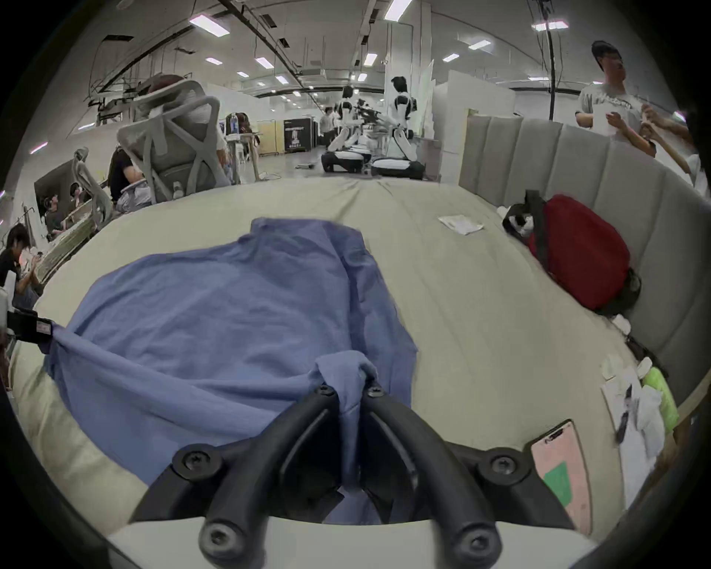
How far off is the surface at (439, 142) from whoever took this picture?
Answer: 2.357 meters.
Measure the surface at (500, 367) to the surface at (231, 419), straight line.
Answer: 0.243 meters.
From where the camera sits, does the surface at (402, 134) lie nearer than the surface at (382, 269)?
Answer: Nope.
